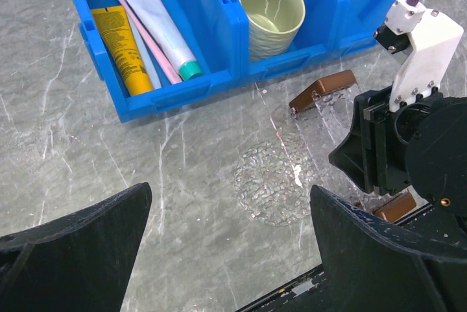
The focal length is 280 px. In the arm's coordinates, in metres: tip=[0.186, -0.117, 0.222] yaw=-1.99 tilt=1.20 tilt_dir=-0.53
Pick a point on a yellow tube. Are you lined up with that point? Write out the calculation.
Yellow tube: pixel (110, 16)
Going straight down, the gripper lands at: (188, 221)
Offset right in the picture ≈ -0.124 m
Offset up in the picture ≈ 0.260 m
Picture right, in the arm's axes = (cos(yaw), sin(yaw)) = (cos(-1.99), sin(-1.99)) = (-0.407, -0.913)
Picture up, in the arm's axes = (-sin(yaw), cos(yaw)) = (0.913, -0.407)
Move = offset right * picture right + offset up * picture up = -0.124 * (-0.407, -0.913) + 0.260 * (0.913, -0.407) = (0.288, 0.007) m
New position = tip + move = (0.186, -0.117) + (0.288, 0.007) = (0.474, -0.110) m
Length of the move = sqrt(0.288^2 + 0.007^2) = 0.288 m
Lined up (within 0.02 m)? 0.288 >= 0.02, so no
